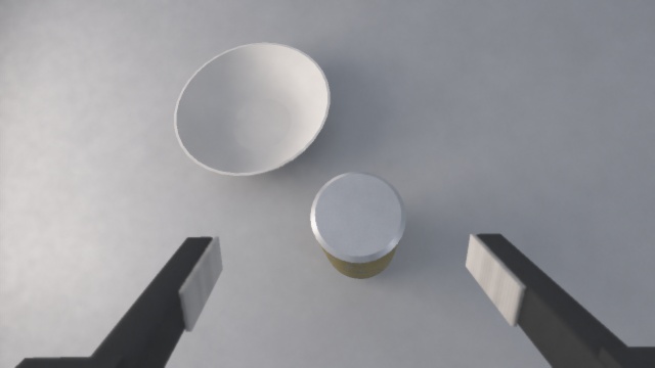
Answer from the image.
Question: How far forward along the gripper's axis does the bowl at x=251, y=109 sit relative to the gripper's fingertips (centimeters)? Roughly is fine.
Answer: 32

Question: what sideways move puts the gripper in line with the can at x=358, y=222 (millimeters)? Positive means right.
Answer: 18

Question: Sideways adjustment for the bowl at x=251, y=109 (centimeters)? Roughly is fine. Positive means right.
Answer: -10

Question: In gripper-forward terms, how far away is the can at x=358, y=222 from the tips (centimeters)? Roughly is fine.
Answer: 10

